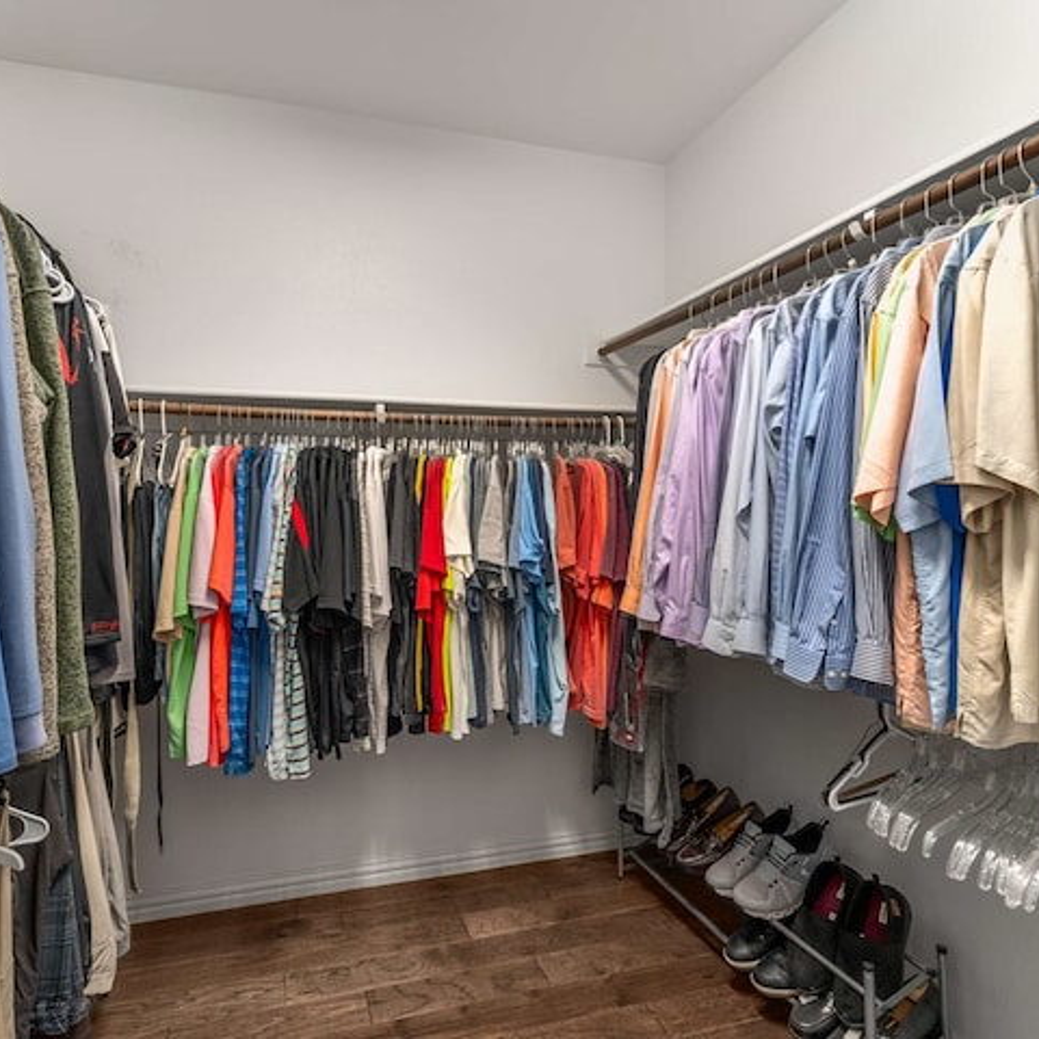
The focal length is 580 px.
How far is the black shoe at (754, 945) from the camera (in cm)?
160.7
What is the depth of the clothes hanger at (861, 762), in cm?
124.7
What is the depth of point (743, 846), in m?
1.711
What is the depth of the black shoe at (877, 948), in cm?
135.4
